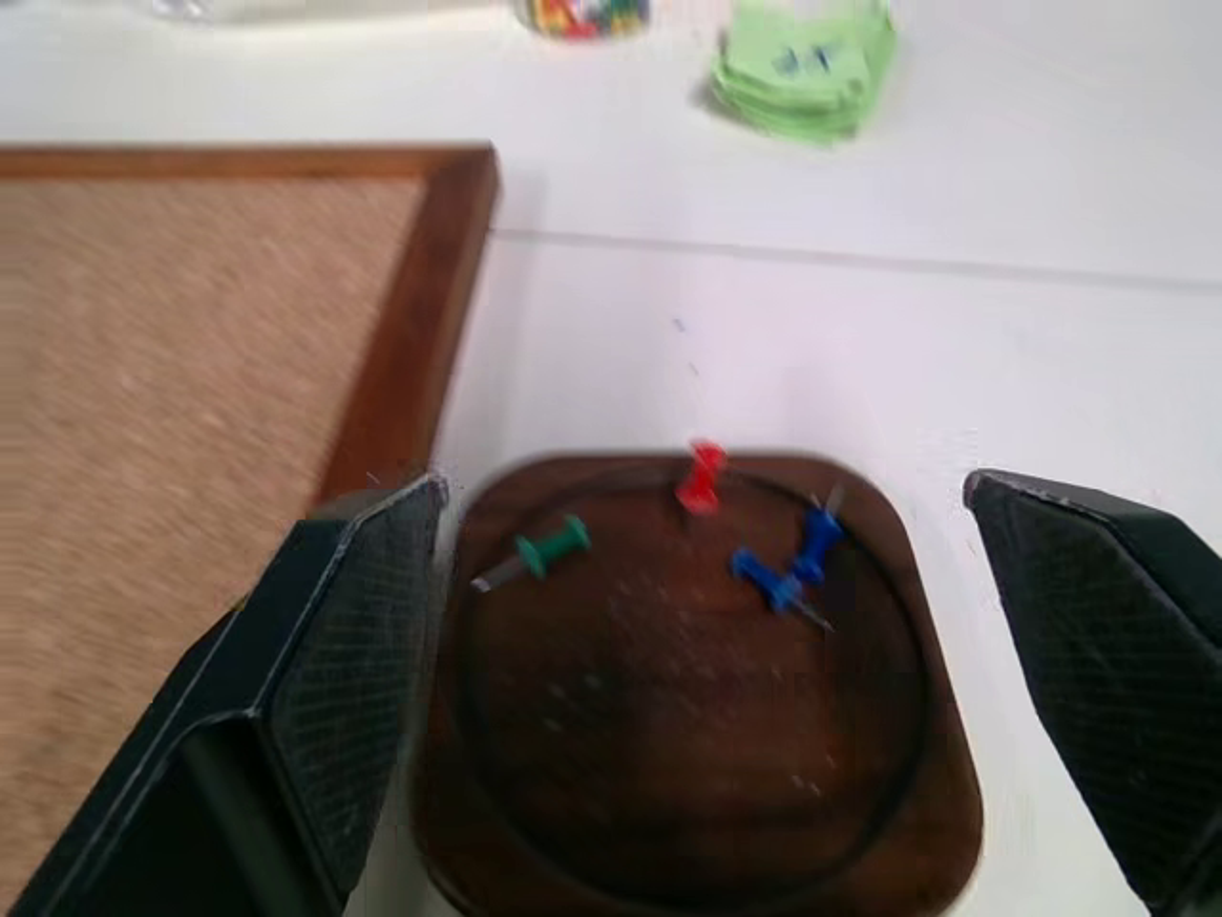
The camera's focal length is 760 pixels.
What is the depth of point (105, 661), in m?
0.139
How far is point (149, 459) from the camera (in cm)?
16.9
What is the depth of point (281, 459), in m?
0.169
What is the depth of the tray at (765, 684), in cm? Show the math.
Actual span ≈ 9.4 cm
Endpoints: (434, 684), (949, 684)
Apparent span = 949 − 434 = 515 px
Depth = focal length × actual span / apparent span = 760 × 9.4 / 515 = 13.9 cm
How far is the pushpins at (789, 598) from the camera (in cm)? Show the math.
Actual span ≈ 2.2 cm
Endpoints: (736, 550), (821, 627)
Apparent span = √((821 − 736)² + (627 − 550)²) = 115 px
Depth = focal length × actual span / apparent span = 760 × 2.2 / 115 = 14.5 cm
